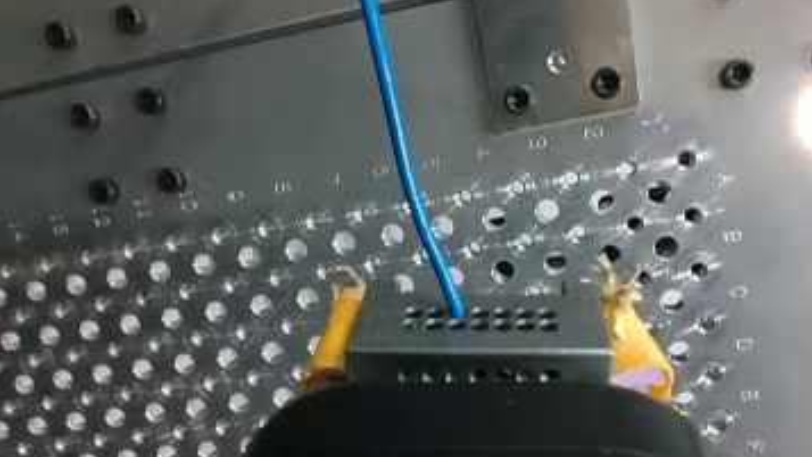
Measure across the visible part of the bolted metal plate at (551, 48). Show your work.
Physical size ~ 5.0 cm
Opposite edges: (484, 62), (631, 45)
Size in the image = sqrt((631 - 484)**2 + (62 - 45)**2) = 148 px
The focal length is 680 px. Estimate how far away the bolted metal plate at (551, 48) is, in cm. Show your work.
Depth = focal length * physical size / size in the image = 680 * 5.0 / 148 = 23.0 cm
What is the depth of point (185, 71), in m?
0.261
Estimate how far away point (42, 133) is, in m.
0.277
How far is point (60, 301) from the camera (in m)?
0.293
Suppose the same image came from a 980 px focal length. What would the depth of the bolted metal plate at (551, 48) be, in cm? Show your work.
Depth = focal length * physical size / size in the image = 980 * 5.0 / 148 = 33.1 cm
